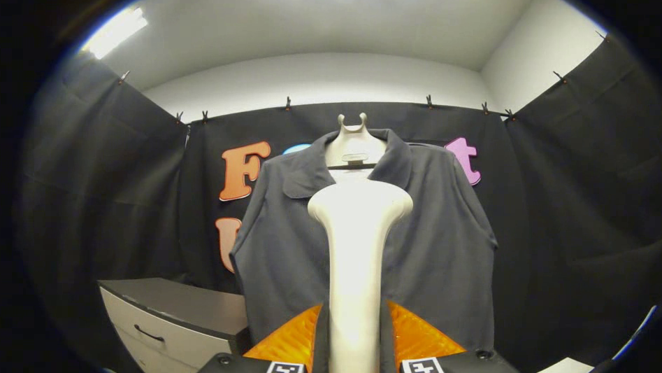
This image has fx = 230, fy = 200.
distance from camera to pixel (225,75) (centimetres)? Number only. 231.5
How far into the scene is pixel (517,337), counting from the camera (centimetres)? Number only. 58.7
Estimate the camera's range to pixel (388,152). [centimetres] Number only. 40.9
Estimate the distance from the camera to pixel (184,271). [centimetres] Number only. 99.9
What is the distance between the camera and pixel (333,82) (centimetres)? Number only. 212.3
